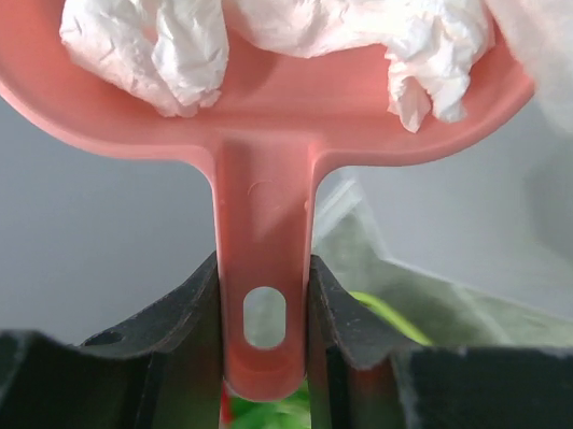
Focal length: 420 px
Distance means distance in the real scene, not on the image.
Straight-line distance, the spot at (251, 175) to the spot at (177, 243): 465mm.
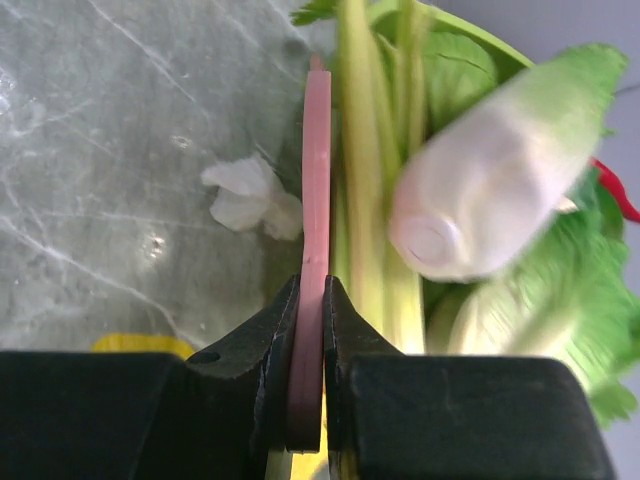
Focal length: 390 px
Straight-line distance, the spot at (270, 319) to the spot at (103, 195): 183mm.
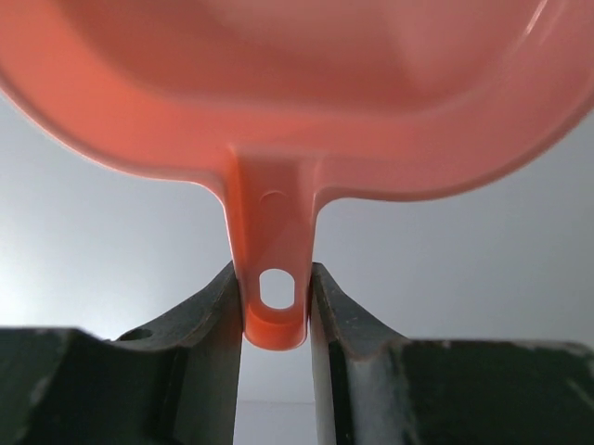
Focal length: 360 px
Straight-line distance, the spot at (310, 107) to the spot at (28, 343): 89mm.
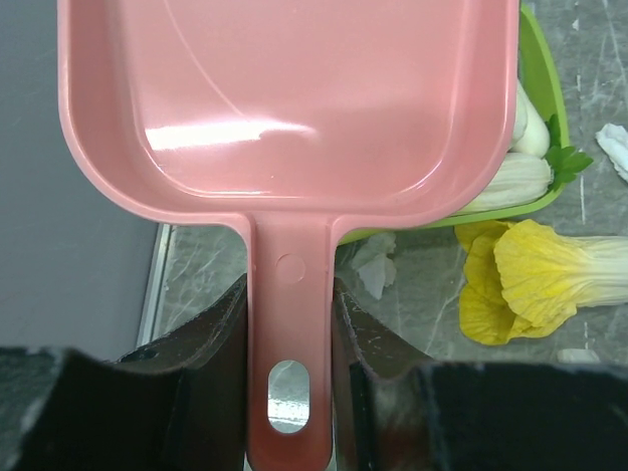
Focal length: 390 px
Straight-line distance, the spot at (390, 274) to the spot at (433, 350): 101mm.
